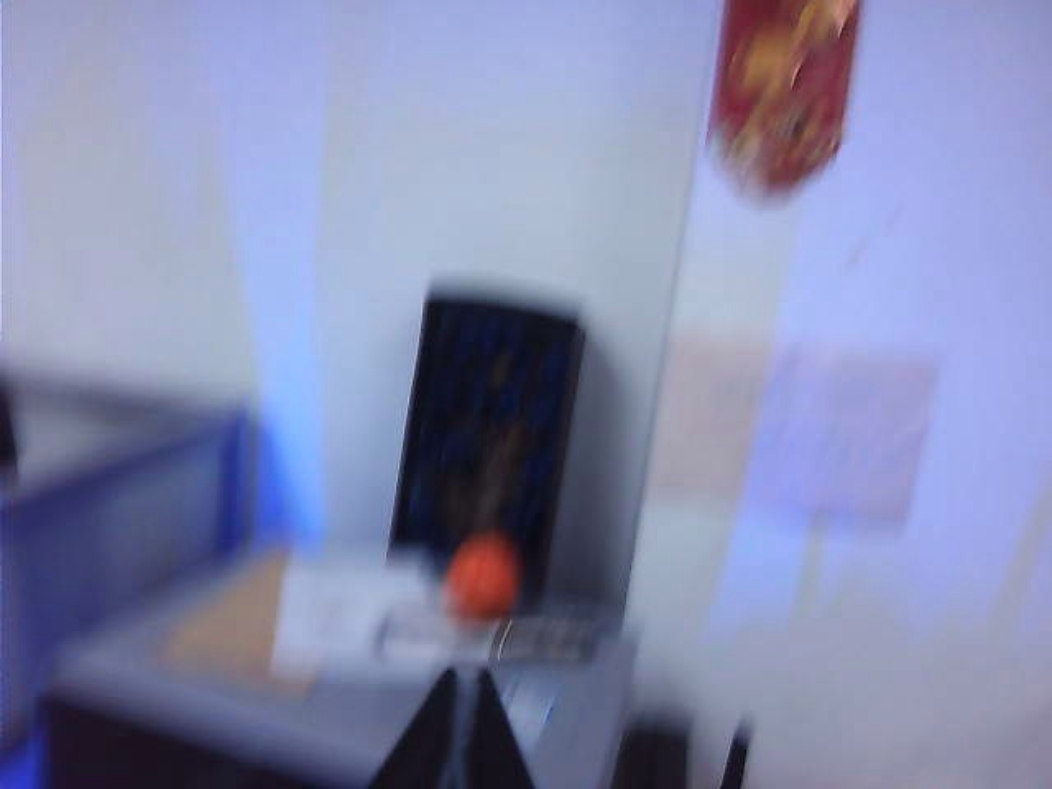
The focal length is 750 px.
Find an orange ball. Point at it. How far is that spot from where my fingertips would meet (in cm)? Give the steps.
Where the fingertips would meet: at (465, 683), depth ≈ 9.6 cm
Orange ball: at (484, 574), depth ≈ 73.8 cm
Forward = object depth - fingertip depth = 73.8 - 9.6 = 64.2 cm
Right of the fingertips ≈ -4.2 cm
Down from the fingertips ≈ 14.3 cm
Total distance = sqrt(forward^2 + right^2 + down^2) = sqrt(64.2^2 + (-4.2)^2 + 14.3^2) = 65.9 cm
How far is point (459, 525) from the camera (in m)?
1.005
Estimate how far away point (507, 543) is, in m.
0.990
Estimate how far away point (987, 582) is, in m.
0.855
